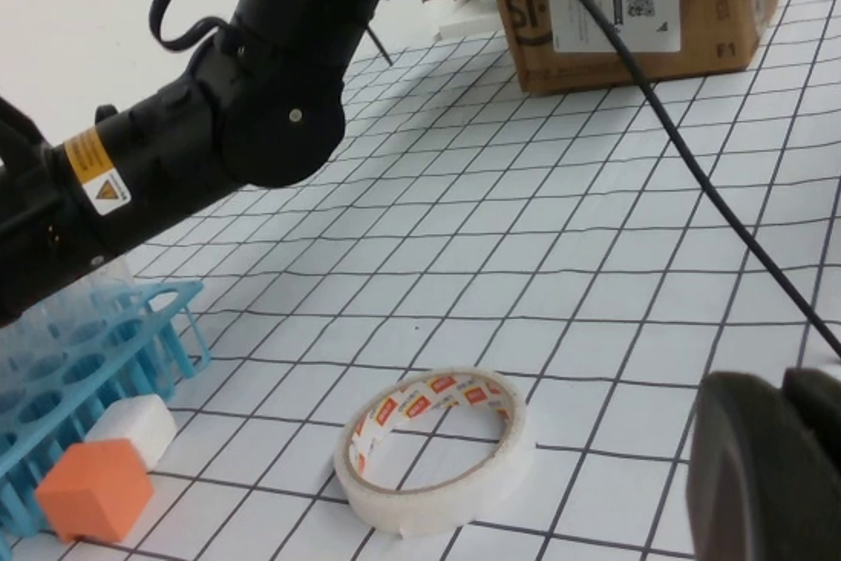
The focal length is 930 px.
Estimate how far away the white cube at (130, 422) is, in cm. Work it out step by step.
True span: about 3.8 cm
Opposite edges: (107, 411), (170, 441)
Span in pixels = sqrt((170 - 107)^2 + (441 - 411)^2) = 70 px
Distance from the camera = focal length * true span / span in pixels = 930 * 3.8 / 70 = 50.5 cm
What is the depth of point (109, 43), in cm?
86.5
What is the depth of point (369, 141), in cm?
89.0
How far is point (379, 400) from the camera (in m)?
0.47
